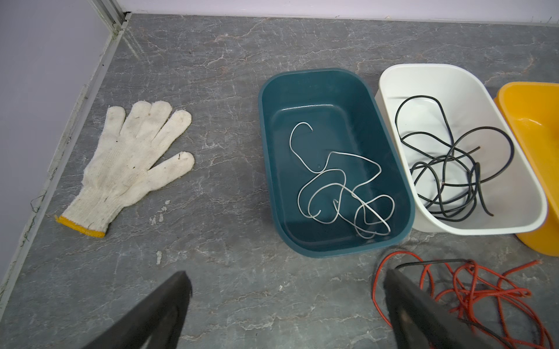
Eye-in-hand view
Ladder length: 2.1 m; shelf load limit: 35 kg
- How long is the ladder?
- 2.1 m
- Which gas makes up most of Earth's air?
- Nitrogen
- Which of the spot at (302, 290) and the spot at (362, 97) is at the front, depth-wise? Reply in plain English.
- In the comparison between the spot at (302, 290) and the spot at (362, 97), the closer to the camera is the spot at (302, 290).
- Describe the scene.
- A white work glove with a yellow cuff edge lies on a grey, stone-patterned surface. To its right are a teal bin holding a white wire, a white bin holding a black cable, and part of a yellow bin. A tangle of red and black cable lies in front of the bins, and dark, blurred gripper fingers show at the bottom.
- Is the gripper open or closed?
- The gripper is open.
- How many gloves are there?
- One
- How far does the camera sit from the white work glove at (133, 163), in centimetres? Reply in plain English.
- Relative to the camera, the white work glove at (133, 163) sits at a depth of 29.2 centimetres.
